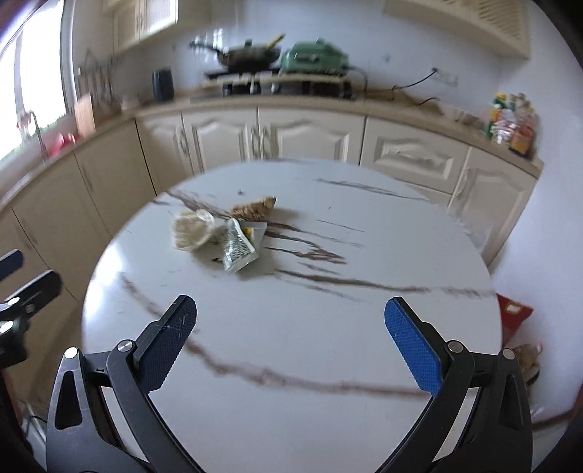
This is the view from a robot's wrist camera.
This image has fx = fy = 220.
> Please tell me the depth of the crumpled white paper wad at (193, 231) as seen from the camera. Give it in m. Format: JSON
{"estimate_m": 0.246}
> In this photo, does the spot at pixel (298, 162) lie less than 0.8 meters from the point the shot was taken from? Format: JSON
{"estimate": true}
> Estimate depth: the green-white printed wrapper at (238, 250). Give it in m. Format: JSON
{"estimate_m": 0.249}
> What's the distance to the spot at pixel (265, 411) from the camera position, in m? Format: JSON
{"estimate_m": 0.134}
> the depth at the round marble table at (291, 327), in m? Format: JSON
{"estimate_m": 0.192}
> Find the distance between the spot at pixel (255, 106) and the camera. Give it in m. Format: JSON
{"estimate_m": 0.735}
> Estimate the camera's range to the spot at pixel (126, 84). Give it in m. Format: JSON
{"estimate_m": 1.091}
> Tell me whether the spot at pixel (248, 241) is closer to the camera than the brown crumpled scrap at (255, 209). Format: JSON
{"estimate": true}
